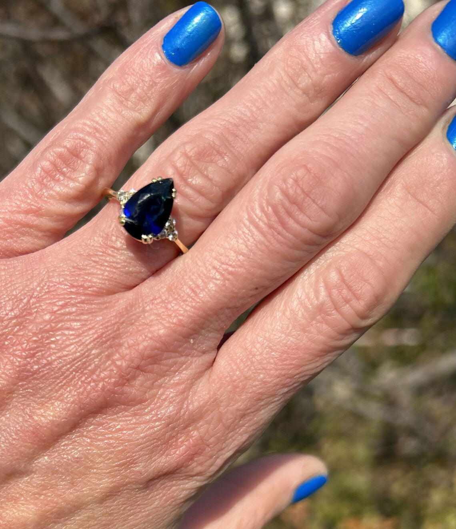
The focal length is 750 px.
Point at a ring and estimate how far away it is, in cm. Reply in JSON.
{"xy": [149, 212], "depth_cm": 13.8}
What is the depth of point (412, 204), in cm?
14.5
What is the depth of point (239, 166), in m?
0.15
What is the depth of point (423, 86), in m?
0.14
